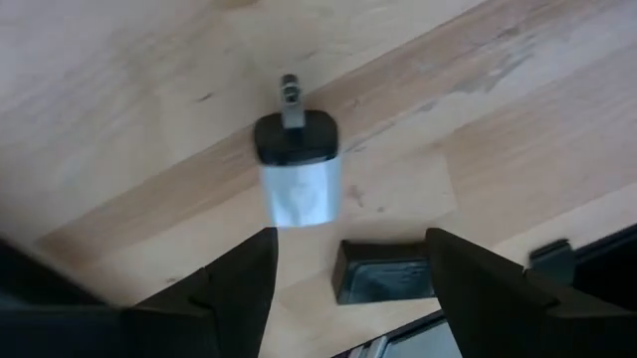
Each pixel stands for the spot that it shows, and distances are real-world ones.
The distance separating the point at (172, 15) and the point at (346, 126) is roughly seven centimetres.
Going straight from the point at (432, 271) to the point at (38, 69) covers fourteen centimetres.
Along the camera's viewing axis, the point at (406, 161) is fifteen centimetres out.
